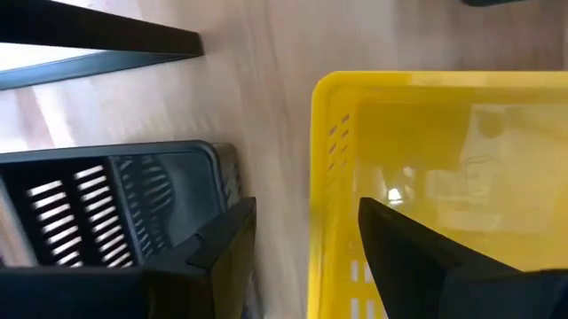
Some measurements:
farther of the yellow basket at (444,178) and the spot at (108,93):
spot at (108,93)
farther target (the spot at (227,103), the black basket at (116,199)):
black basket at (116,199)
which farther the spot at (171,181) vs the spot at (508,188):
spot at (171,181)
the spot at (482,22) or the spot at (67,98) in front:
spot at (482,22)
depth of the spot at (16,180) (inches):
5.4
